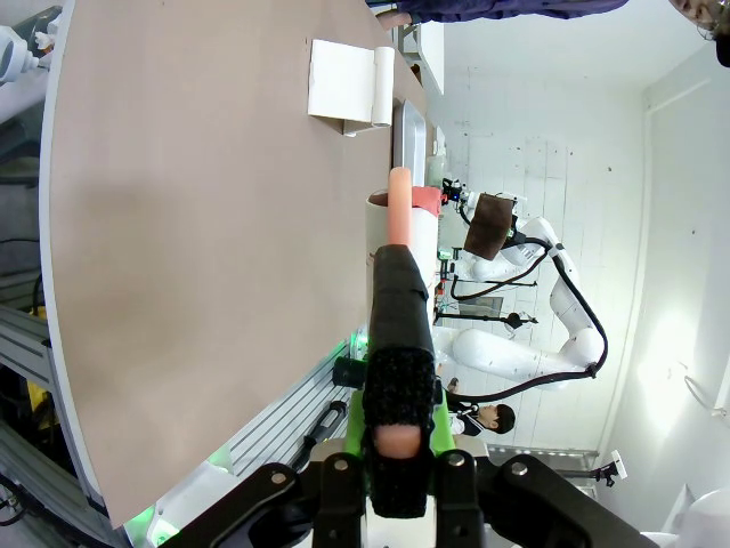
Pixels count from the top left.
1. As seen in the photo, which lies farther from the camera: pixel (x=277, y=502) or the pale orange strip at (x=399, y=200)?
The pale orange strip at (x=399, y=200) is further.
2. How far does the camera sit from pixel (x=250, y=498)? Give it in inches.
The depth is 3.4 inches.
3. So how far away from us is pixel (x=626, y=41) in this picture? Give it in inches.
Around 88.5 inches.
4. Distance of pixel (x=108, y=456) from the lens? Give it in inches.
Around 9.0 inches.
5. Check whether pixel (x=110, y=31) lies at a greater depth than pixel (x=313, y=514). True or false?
True.
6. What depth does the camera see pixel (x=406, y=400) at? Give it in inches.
About 4.2 inches from the camera.
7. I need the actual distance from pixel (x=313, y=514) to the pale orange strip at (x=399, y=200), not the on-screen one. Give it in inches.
I get 5.5 inches.
